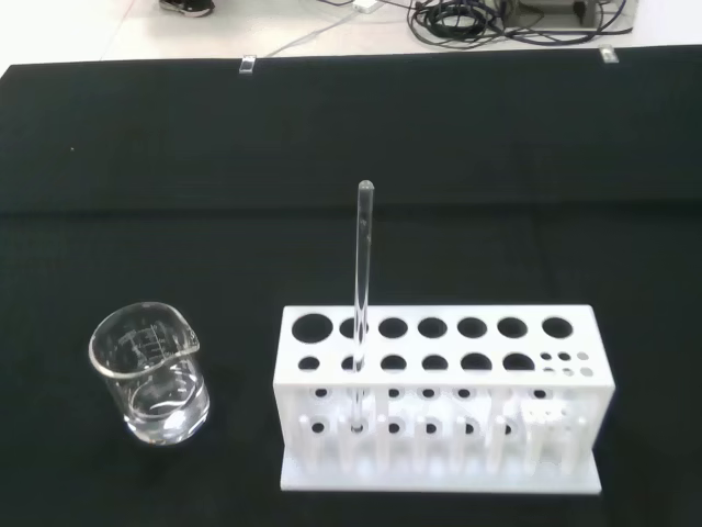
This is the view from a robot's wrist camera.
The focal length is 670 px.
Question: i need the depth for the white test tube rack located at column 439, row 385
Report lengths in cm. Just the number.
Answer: 45.2

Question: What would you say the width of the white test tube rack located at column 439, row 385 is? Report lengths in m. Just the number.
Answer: 0.134

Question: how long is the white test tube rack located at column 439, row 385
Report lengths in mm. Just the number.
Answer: 227

